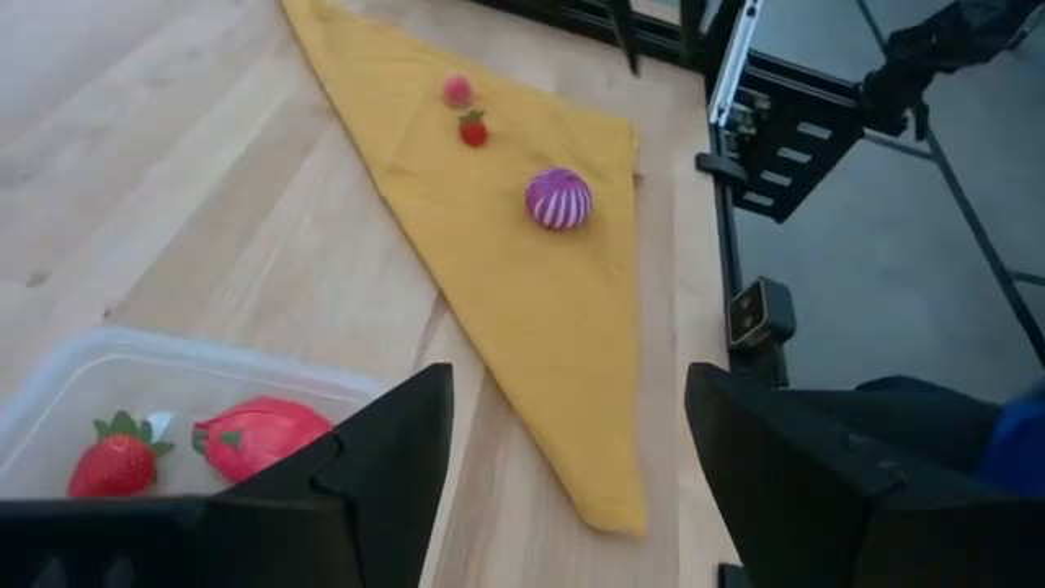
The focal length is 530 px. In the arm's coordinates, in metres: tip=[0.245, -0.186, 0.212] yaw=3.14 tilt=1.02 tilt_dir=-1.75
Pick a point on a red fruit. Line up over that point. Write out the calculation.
Red fruit: pixel (266, 427)
Going straight down, the gripper lands at: (435, 575)
Error right in the picture ≈ -0.095 m
Error up in the picture ≈ 0.055 m
Picture right, in the arm's axes = (cos(yaw), sin(yaw)) = (cos(3.14), sin(3.14)) = (-1.000, 0.002)
Picture up, in the arm's axes = (-sin(yaw), cos(yaw)) = (-0.002, -1.000)
Move = error right × picture right + error up × picture up = -0.095 × (-1.000, 0.002) + 0.055 × (-0.002, -1.000) = (0.095, -0.055) m
New position = tip + move = (0.245, -0.186) + (0.095, -0.055) = (0.340, -0.241) m
Length of the move = √(0.095² + (-0.055)²) = 0.110 m
Lined up before the move (within 0.02 m)? 0.110 ≥ 0.02, so no
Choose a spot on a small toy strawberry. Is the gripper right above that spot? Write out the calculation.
Small toy strawberry: pixel (474, 128)
Going straight down, the gripper lands at: (435, 575)
Error right in the picture ≈ -0.006 m (measured parallel to the ground, though from here the point appears right of the landing spot)
Error up in the picture ≈ 0.365 m
Picture right, in the arm's axes = (cos(yaw), sin(yaw)) = (cos(3.14), sin(3.14)) = (-1.000, 0.002)
Picture up, in the arm's axes = (-sin(yaw), cos(yaw)) = (-0.002, -1.000)
Move = error right × picture right + error up × picture up = -0.006 × (-1.000, 0.002) + 0.365 × (-0.002, -1.000) = (0.005, -0.365) m
New position = tip + move = (0.245, -0.186) + (0.005, -0.365) = (0.250, -0.551) m
Length of the move = √(0.005² + (-0.365)²) = 0.365 m
Lined up (within 0.02 m)? 0.365 ≥ 0.02, so no
